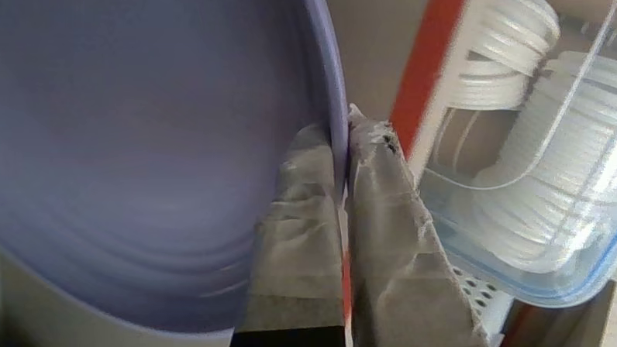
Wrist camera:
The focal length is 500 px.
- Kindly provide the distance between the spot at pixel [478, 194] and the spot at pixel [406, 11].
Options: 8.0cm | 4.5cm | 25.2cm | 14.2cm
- 25.2cm
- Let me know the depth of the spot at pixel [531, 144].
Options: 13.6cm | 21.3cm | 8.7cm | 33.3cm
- 33.3cm
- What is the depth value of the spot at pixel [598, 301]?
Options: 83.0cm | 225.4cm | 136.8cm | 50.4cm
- 50.4cm
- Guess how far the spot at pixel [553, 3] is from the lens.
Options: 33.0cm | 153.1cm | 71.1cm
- 33.0cm
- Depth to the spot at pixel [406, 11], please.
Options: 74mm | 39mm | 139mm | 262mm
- 139mm
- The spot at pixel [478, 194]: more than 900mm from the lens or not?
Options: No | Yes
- No
